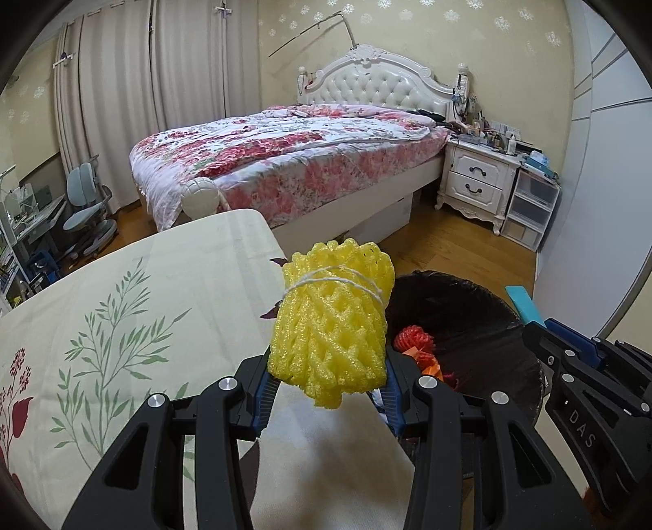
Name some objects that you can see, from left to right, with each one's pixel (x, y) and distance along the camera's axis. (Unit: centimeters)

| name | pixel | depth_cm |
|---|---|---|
| white storage box | [378, 227] | 131.1 |
| white nightstand | [477, 181] | 139.8 |
| black trash bin | [477, 336] | 31.8 |

